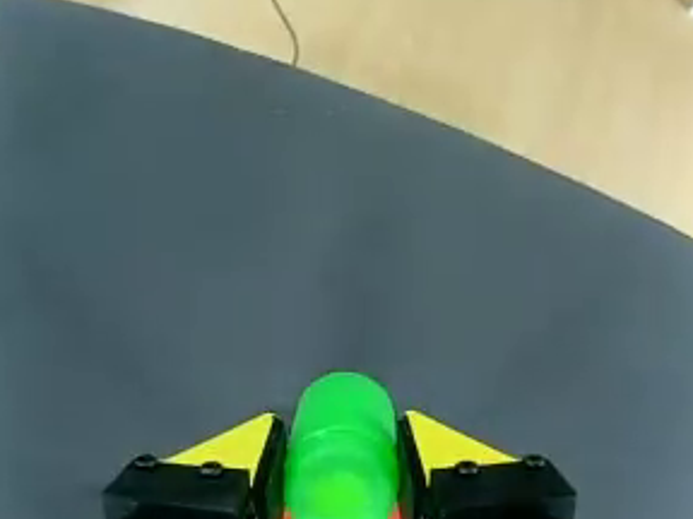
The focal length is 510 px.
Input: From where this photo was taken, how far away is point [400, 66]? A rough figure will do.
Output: around 112 centimeters
